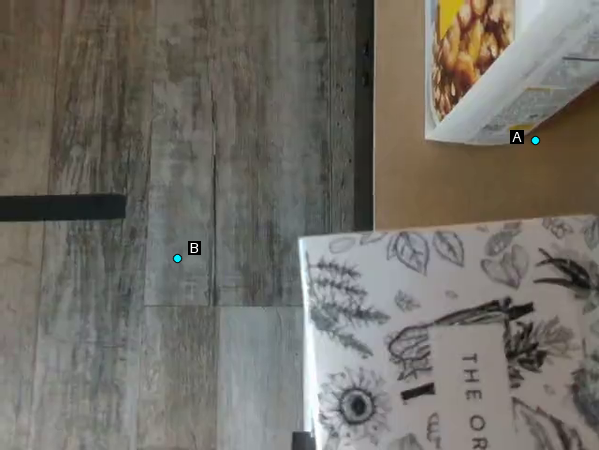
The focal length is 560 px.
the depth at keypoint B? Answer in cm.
40.8 centimetres.
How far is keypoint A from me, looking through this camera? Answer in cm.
35.8 centimetres.
